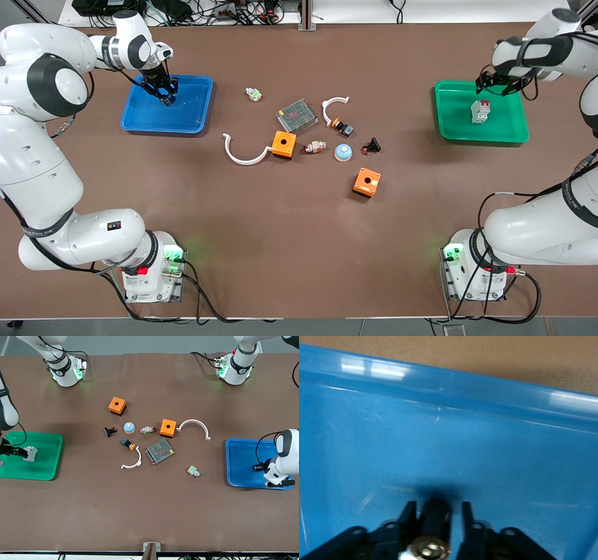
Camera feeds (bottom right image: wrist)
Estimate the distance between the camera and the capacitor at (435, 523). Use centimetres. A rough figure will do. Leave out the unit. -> 14
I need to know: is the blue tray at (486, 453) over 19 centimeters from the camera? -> No
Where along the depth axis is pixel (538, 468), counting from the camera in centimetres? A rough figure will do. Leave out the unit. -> 15
